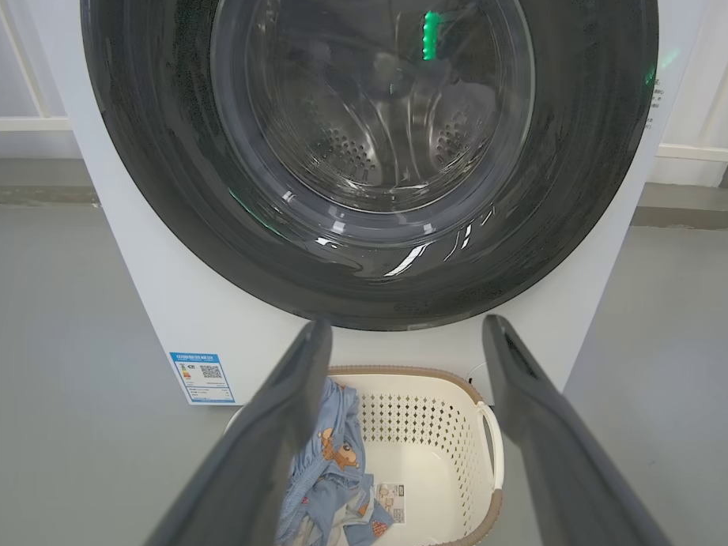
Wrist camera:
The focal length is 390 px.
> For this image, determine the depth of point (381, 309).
17.6 inches
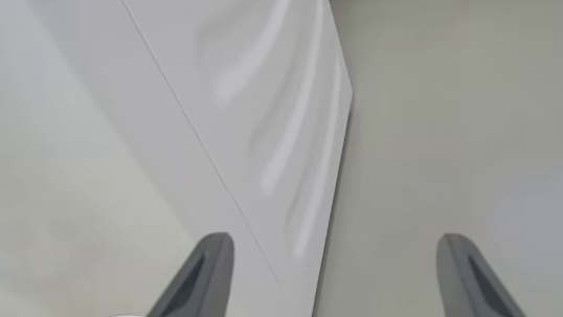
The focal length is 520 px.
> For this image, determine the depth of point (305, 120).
20.3 inches
